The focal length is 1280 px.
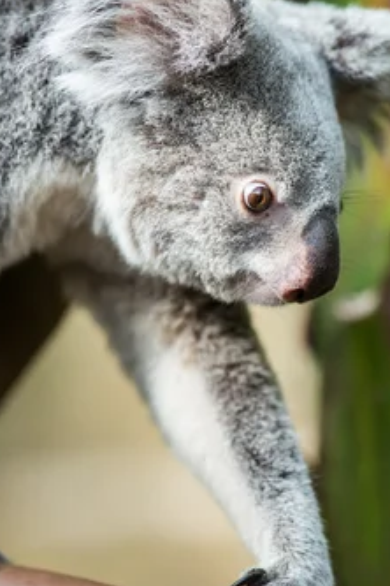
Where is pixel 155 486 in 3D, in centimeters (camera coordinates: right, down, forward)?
(-14, 67, 449)

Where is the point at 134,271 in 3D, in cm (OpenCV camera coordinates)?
(-10, -4, 219)

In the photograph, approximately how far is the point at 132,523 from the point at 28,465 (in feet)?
1.36

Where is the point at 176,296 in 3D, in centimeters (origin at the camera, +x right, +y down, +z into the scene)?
(-3, 1, 215)

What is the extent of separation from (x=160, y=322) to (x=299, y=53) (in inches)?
20.6

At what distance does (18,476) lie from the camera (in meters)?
4.51

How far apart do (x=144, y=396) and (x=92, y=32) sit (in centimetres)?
66

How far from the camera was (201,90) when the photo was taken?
1.83 metres

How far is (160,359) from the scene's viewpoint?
216 centimetres

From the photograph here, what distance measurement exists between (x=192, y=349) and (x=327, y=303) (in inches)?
13.3

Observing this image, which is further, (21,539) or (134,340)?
(21,539)

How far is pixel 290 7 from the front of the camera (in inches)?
84.7

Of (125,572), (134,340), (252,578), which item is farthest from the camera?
(125,572)

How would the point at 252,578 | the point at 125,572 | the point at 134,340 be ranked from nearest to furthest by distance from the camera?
the point at 252,578 → the point at 134,340 → the point at 125,572

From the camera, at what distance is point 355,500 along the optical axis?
2.33 m

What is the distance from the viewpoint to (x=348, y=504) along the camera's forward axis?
2.33m

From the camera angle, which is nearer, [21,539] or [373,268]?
[373,268]

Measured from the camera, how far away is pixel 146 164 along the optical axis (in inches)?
73.7

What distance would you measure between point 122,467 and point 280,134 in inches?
113

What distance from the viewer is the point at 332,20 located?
2.08 meters

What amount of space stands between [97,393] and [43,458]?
0.30 metres

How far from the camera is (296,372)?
4.35 m

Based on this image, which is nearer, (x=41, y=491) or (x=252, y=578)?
(x=252, y=578)
